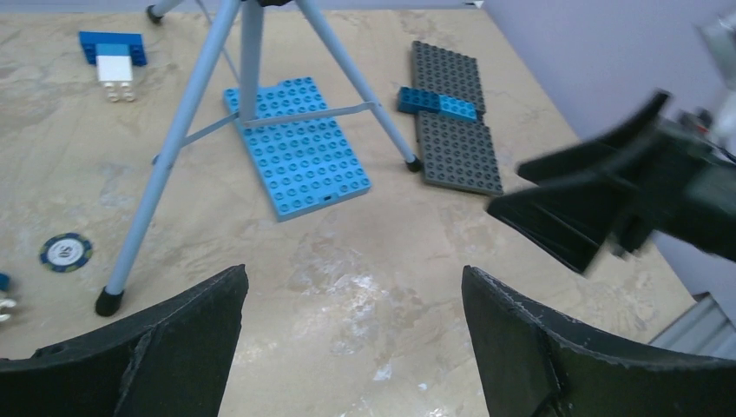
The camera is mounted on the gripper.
Operator: Suppose someone pokes the poker chip located at (65,254) so it slides right in the picture; does it go away from the centre or toward the centre of the frame?
A) away from the centre
B) toward the centre
Robot: B
Operator: If this image were split down the middle into two tiles, which tile would hold the poker chip located at (65,254), left or right?
A) right
B) left
Robot: B
